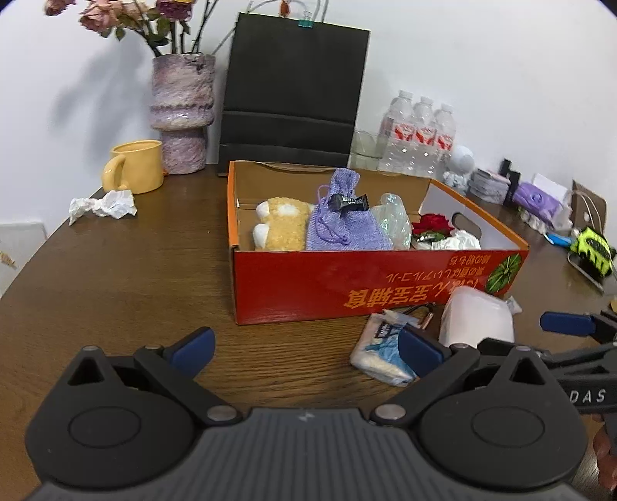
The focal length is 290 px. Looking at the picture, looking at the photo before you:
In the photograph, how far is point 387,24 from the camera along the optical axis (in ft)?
1.604

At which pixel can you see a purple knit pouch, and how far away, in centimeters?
(342, 228), 27.7 centimeters

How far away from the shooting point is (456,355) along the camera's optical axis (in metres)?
0.085

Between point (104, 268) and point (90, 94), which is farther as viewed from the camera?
point (90, 94)

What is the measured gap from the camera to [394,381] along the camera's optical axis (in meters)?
0.186

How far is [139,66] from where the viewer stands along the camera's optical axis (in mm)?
455

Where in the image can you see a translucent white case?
(476, 318)

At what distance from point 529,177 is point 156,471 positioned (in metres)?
1.167

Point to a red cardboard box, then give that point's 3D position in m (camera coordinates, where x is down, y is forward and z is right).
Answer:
[308,284], at (0.019, 0.208, 0.002)

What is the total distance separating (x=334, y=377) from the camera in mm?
191

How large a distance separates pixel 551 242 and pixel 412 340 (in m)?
0.709

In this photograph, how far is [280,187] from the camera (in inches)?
15.61

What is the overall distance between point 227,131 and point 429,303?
17.38 inches

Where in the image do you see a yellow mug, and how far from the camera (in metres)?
[134,169], 0.392 metres

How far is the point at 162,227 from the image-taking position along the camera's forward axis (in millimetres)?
335

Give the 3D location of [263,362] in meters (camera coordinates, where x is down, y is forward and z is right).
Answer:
(0.074, 0.195, -0.031)

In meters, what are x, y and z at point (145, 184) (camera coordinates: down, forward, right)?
(-0.125, 0.417, -0.269)

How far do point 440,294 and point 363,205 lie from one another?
11.7cm

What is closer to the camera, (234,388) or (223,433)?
(223,433)

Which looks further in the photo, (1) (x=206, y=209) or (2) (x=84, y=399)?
(1) (x=206, y=209)

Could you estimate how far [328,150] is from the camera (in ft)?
1.757

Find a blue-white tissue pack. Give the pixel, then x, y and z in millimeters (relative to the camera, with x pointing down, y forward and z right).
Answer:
(381, 354), at (70, 196, 55)

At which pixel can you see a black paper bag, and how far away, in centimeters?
[293,92], 46.8 centimeters
